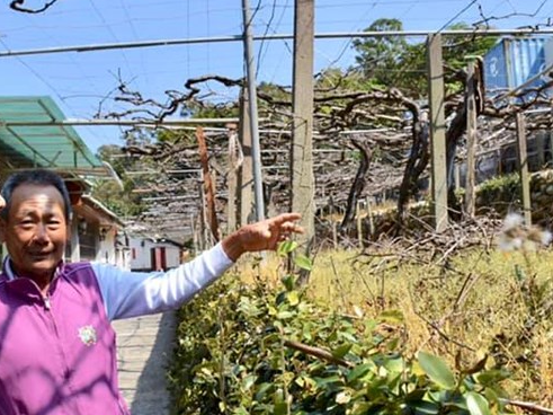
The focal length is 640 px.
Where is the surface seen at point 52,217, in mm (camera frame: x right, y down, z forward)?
(-752, 32, 2091)

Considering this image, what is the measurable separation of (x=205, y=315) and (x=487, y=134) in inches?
405

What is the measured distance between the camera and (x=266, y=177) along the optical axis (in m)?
16.3

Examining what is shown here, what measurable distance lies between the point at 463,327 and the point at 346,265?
8.04 ft

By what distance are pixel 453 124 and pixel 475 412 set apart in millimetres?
8076

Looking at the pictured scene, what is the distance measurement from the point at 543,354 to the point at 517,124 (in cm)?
920

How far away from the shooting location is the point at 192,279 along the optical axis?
2360mm

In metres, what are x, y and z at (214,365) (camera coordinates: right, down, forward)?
(-0.26, 0.65, 2.64)

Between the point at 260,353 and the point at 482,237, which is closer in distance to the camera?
the point at 260,353

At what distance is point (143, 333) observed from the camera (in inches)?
534

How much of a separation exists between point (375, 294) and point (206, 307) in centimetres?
169

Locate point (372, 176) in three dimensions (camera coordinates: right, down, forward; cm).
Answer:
(260, -86, 1794)

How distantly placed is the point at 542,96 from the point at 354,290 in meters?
9.12

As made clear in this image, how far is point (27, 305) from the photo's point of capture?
79.4 inches

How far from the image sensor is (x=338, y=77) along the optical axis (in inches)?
431

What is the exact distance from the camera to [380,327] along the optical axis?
2314 mm

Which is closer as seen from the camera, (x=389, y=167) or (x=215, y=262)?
(x=215, y=262)

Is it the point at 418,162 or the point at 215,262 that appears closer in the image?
the point at 215,262

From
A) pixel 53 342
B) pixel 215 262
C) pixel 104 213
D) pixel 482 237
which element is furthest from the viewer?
pixel 104 213

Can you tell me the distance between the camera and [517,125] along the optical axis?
10315mm

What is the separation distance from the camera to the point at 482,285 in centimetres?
327

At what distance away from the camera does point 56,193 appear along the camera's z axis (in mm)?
2154

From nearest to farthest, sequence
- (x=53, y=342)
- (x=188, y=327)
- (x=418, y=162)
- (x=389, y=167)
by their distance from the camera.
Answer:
1. (x=53, y=342)
2. (x=188, y=327)
3. (x=418, y=162)
4. (x=389, y=167)
